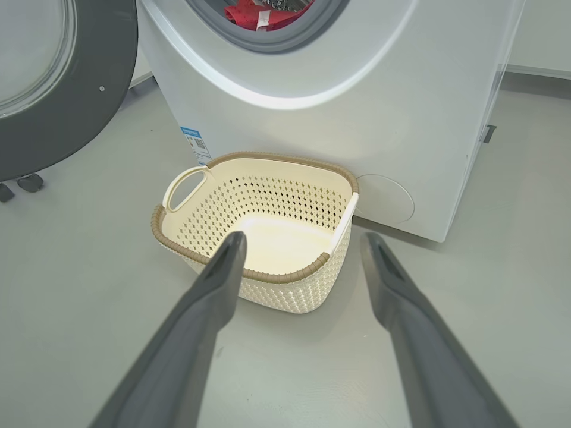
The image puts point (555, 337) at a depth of 0.351 meters.
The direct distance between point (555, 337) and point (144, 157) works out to 0.996 meters.
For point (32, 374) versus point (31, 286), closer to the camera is point (32, 374).
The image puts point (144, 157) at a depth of 0.889 meters.
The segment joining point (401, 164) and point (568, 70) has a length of 0.649 meters.
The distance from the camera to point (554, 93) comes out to 0.772 meters.
